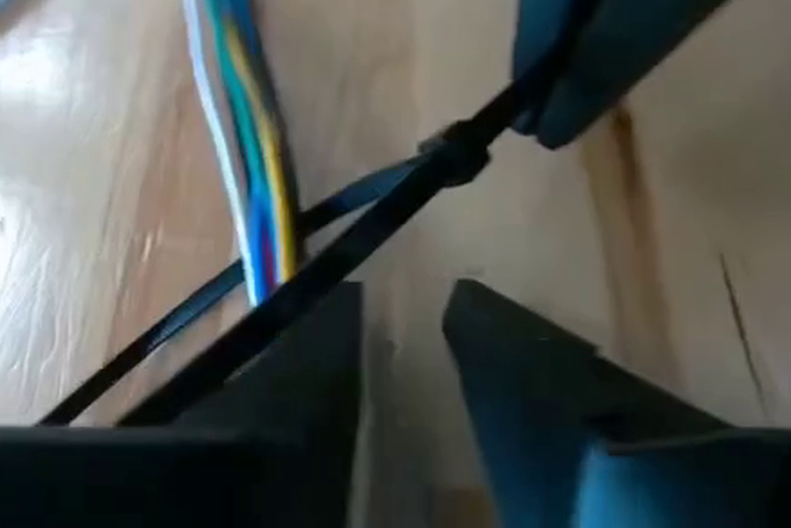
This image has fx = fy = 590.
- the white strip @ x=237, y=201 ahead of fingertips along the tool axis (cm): 2
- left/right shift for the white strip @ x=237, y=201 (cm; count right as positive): -3
